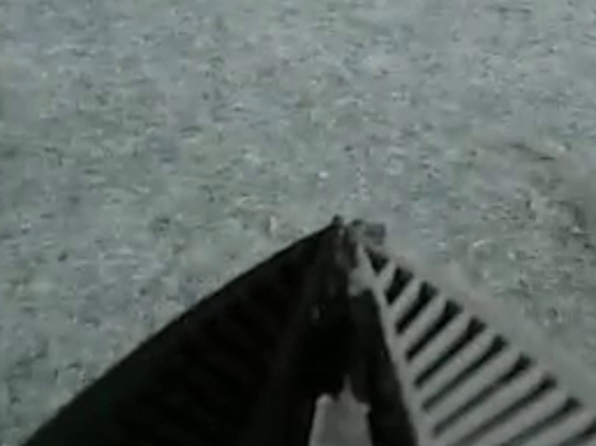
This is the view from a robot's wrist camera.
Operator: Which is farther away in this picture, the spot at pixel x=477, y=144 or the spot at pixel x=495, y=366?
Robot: The spot at pixel x=477, y=144
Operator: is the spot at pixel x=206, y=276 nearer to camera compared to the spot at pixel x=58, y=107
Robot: Yep
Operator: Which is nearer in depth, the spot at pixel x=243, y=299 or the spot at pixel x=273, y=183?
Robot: The spot at pixel x=243, y=299
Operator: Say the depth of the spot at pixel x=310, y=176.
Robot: 32.1 centimetres
